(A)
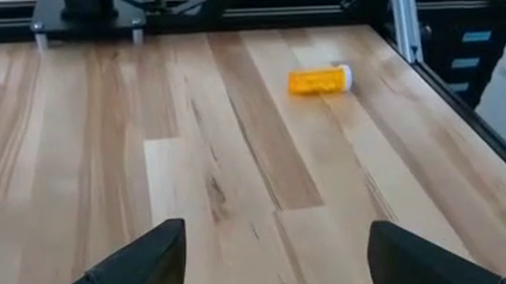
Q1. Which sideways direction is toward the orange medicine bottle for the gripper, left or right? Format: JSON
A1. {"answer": "right"}

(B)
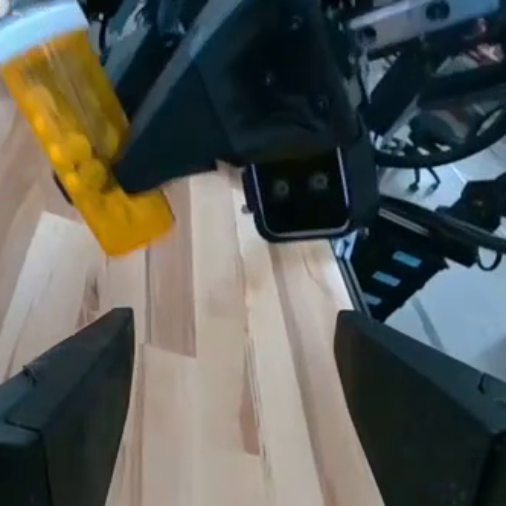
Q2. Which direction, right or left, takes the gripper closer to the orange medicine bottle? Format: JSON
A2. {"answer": "left"}

